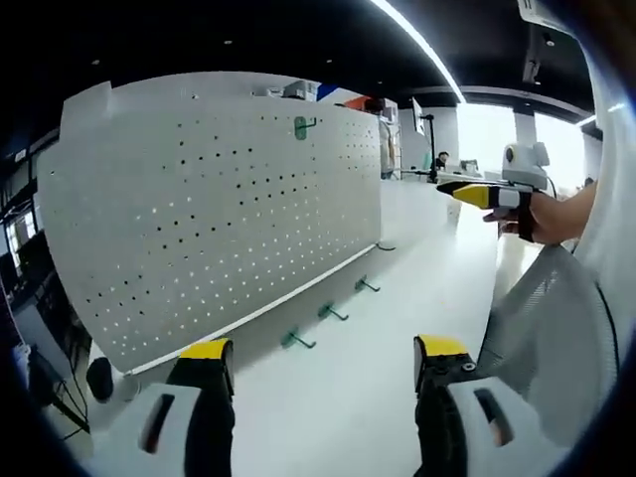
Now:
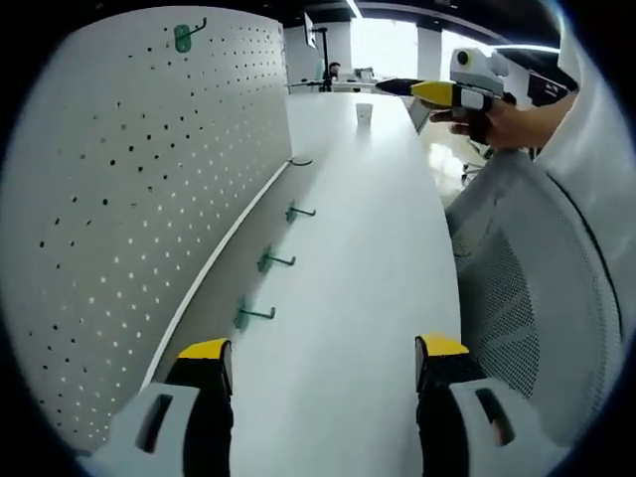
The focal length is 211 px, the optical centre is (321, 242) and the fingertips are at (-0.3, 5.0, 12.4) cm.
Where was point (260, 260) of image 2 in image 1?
[322, 308]
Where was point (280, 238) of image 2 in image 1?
[344, 299]
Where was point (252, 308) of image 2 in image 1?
[300, 336]
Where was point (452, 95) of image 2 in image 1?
[489, 197]
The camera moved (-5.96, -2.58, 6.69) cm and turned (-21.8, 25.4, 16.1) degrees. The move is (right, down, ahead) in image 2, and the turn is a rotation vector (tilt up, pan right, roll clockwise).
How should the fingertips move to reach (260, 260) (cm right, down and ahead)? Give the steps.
In image 1: (322, 308)
Lens distortion: too large to triangulate
Depth ≈ 27.3 cm
Right of the camera ≈ -8.1 cm
Down from the camera ≈ 2.5 cm
Offset = (right, down, depth) - fingertips = (-8.1, 2.5, 27.3) - (-0.3, 5.0, 12.4) = (-7.8, -2.5, 14.9) cm
Would closing now pinch that exact spot? no
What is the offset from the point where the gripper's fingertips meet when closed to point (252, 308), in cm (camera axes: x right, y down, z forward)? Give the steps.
In image 1: (300, 336)
Lens distortion: too large to triangulate
Depth ≈ 23.9 cm
Right of the camera ≈ -8.5 cm
Down from the camera ≈ 8.0 cm
Offset = (right, down, depth) - fingertips = (-8.5, 8.0, 23.9) - (-0.3, 5.0, 12.4) = (-8.2, 3.0, 11.5) cm
Would closing now pinch that exact spot? no
